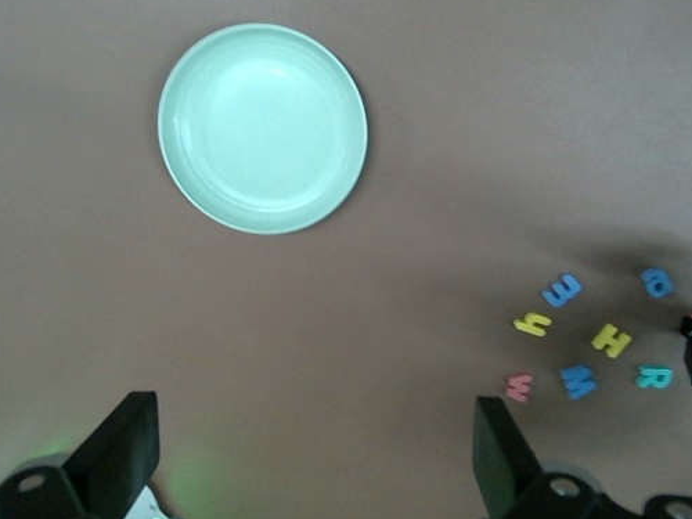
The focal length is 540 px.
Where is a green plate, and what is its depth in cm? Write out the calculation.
Position in the image: (265, 129)
Endpoints: (263, 24), (263, 234)
Size in the image = 234 − 24 = 210 px
Real size ≈ 20.0 cm
Distance = focal length × real size ÷ size in the image = 540 × 20.0 ÷ 210 = 51.4 cm
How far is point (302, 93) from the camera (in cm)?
52.1
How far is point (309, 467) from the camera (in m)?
0.652
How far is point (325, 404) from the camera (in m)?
0.626
